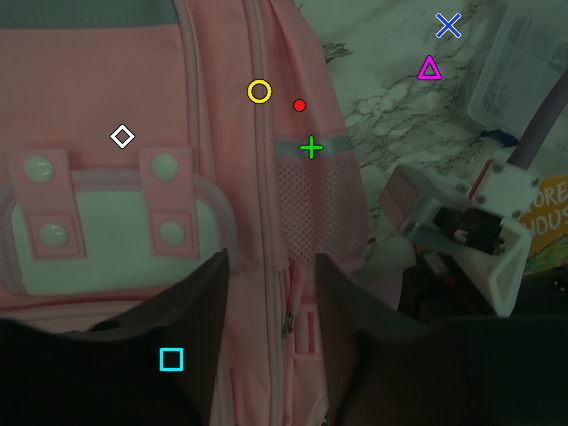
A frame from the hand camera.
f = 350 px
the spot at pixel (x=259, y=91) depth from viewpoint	15.9 centimeters
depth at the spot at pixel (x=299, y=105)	17.3 centimeters
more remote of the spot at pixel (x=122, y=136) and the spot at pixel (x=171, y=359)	the spot at pixel (x=122, y=136)
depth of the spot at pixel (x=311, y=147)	17.5 centimeters
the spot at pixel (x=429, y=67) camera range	32.2 centimeters
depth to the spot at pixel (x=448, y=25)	32.2 centimeters
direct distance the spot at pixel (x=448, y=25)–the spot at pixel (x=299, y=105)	24.3 centimeters
